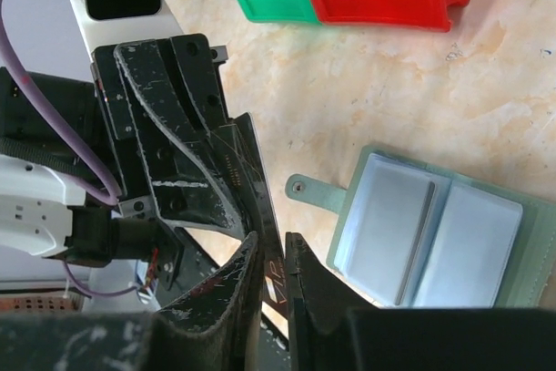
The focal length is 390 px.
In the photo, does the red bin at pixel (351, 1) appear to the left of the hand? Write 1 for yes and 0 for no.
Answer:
0
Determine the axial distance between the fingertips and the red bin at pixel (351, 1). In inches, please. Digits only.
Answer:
8.1
